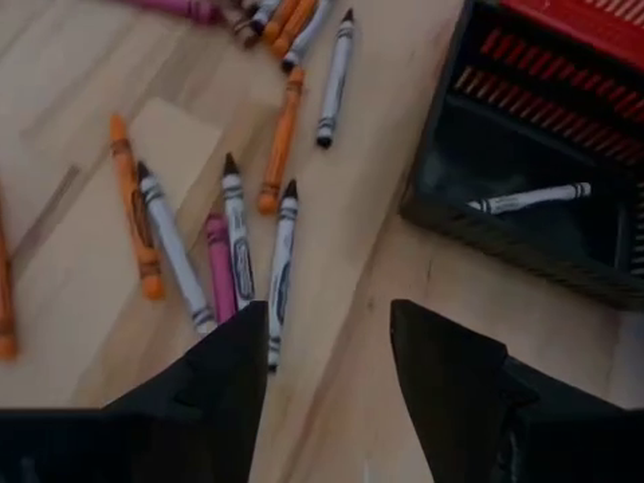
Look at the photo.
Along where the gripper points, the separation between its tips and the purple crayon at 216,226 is 95 mm.
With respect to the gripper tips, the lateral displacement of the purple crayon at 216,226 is 47 mm to the left.
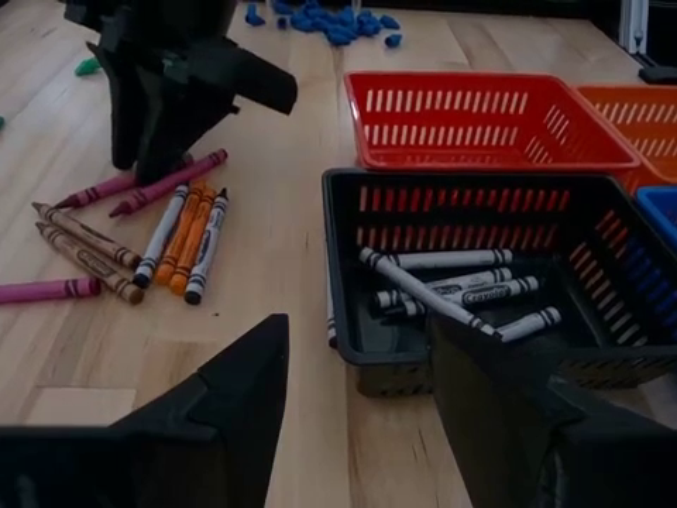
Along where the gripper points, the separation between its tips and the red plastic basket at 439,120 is 248 mm.
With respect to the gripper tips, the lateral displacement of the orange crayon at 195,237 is 85 mm to the left.
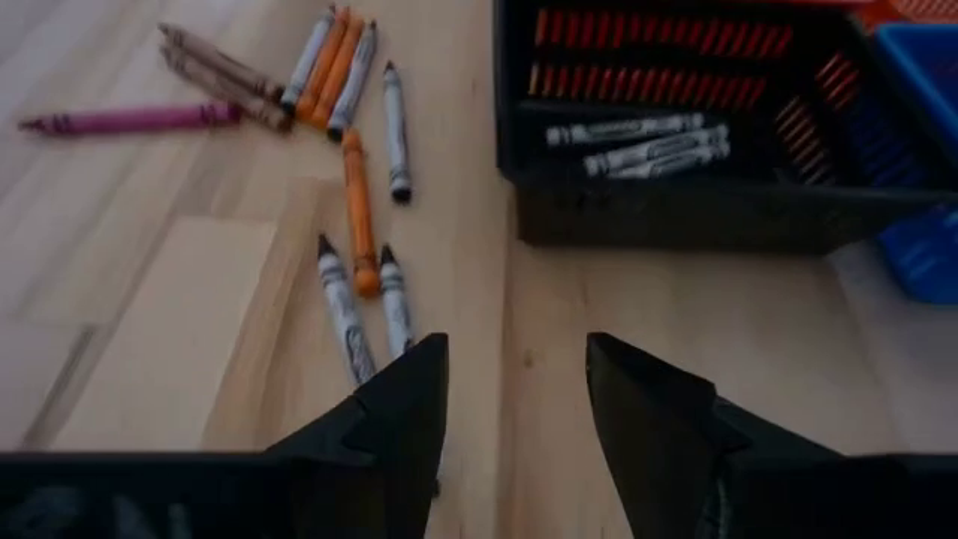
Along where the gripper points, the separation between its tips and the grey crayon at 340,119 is 137 mm.
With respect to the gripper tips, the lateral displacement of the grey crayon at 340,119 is 76 mm to the left.
